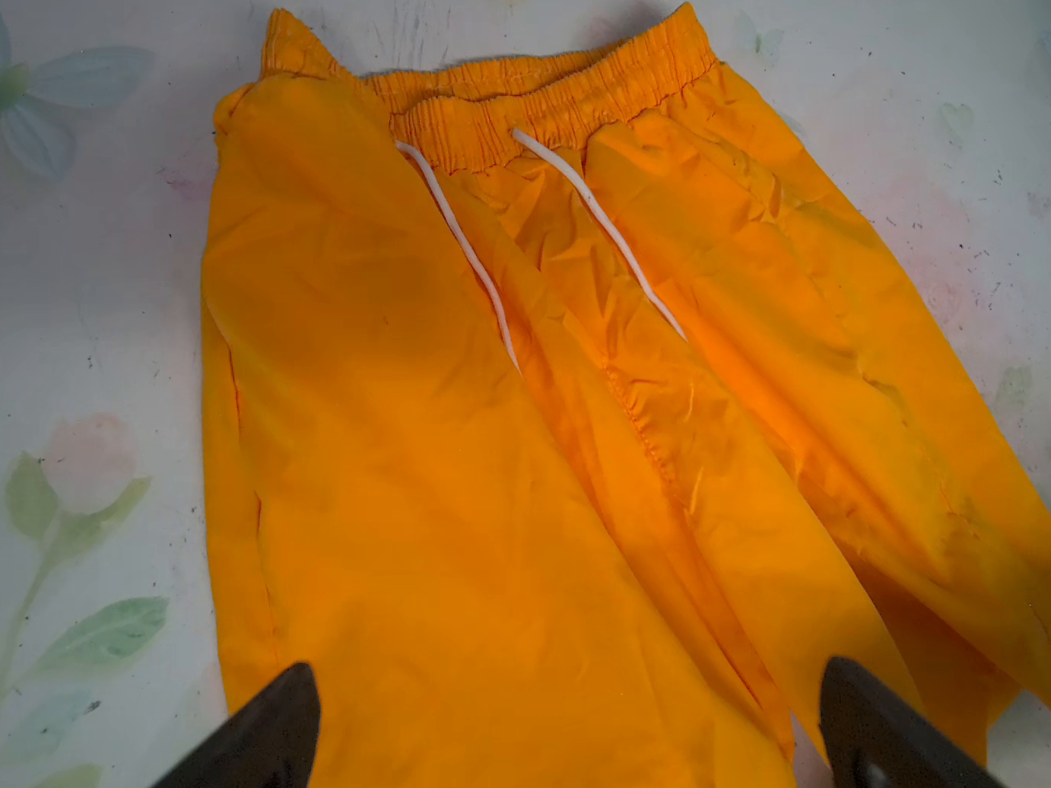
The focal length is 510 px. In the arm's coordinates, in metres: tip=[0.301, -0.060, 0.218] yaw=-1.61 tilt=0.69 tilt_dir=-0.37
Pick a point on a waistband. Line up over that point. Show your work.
Waistband: at (452, 112)
Spot straight below the gripper: (473, 558)
Error right in the picture ≈ -0.018 m
Error up in the picture ≈ 0.237 m
Picture right, in the arm's axes = (cos(yaw), sin(yaw)) = (cos(-1.61), sin(-1.61)) = (-0.039, -0.999)
Picture up, in the arm's axes = (-sin(yaw), cos(yaw)) = (0.999, -0.039)
Move = error right × picture right + error up × picture up = -0.018 × (-0.039, -0.999) + 0.237 × (0.999, -0.039) = (0.237, 0.009) m
Target = tip + move = (0.301, -0.060) + (0.237, 0.009) = (0.538, -0.051) m
Distance to move = √(0.237² + 0.009²) = 0.237 m
Lined up before the move (within 0.02 m)? 0.237 ≥ 0.02, so no
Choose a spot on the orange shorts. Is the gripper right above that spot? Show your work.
Orange shorts: at (568, 562)
Spot straight below the gripper: (473, 558)
Error right in the picture ≈ 0.048 m
Error up in the picture ≈ -0.003 m
Picture right, in the arm's axes = (cos(yaw), sin(yaw)) = (cos(-1.61), sin(-1.61)) = (-0.039, -0.999)
Picture up, in the arm's axes = (-sin(yaw), cos(yaw)) = (0.999, -0.039)
Move = error right × picture right + error up × picture up = 0.048 × (-0.039, -0.999) + (-0.003) × (0.999, -0.039) = (-0.005, -0.048) m
Target = tip + move = (0.301, -0.060) + (-0.005, -0.048) = (0.296, -0.108) m
Distance to move = √((-0.005)² + (-0.048)²) = 0.048 m
Lined up (within 0.02 m)? 0.048 ≥ 0.02, so no
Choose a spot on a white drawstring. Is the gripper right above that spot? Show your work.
White drawstring: at (492, 302)
Spot straight below the gripper: (473, 558)
Error right in the picture ≈ 0.010 m
Error up in the picture ≈ 0.132 m
Picture right, in the arm's axes = (cos(yaw), sin(yaw)) = (cos(-1.61), sin(-1.61)) = (-0.039, -0.999)
Picture up, in the arm's axes = (-sin(yaw), cos(yaw)) = (0.999, -0.039)
Move = error right × picture right + error up × picture up = 0.010 × (-0.039, -0.999) + 0.132 × (0.999, -0.039) = (0.131, -0.015) m
Target = tip + move = (0.301, -0.060) + (0.131, -0.015) = (0.432, -0.075) m
Distance to move = √(0.131² + (-0.015)²) = 0.132 m
Lined up (within 0.02 m)? 0.132 ≥ 0.02, so no
